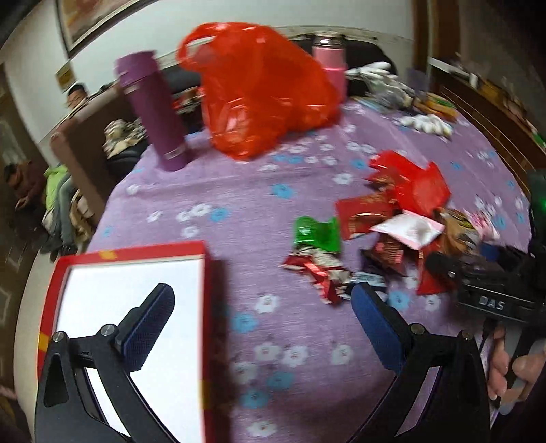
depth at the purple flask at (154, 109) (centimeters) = 25.2
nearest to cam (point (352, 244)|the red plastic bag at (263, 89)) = point (352, 244)
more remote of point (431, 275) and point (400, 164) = point (400, 164)
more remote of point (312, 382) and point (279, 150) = point (279, 150)
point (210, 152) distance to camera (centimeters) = 35.3
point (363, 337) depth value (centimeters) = 14.6
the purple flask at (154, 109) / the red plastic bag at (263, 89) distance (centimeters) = 16.8
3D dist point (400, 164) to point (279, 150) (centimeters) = 19.3
